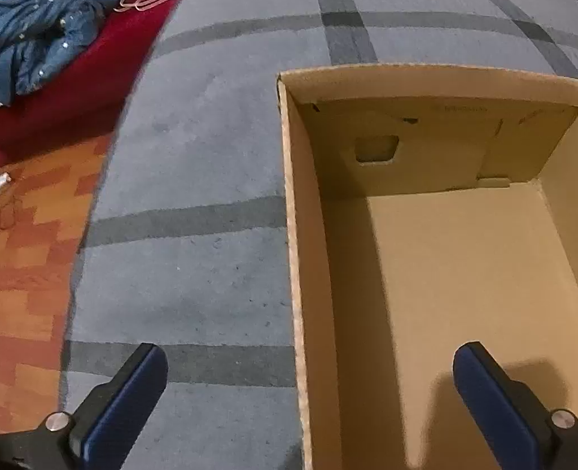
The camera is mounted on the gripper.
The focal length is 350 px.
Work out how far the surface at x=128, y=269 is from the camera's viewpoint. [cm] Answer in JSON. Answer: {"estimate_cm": 26.2}
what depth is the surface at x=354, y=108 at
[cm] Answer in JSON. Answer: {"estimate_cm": 18.6}
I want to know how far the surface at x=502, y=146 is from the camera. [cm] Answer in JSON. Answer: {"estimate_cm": 21.1}
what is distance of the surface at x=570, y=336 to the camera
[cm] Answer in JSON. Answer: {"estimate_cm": 18.4}
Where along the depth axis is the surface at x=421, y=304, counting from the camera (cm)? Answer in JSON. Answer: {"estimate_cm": 21.6}
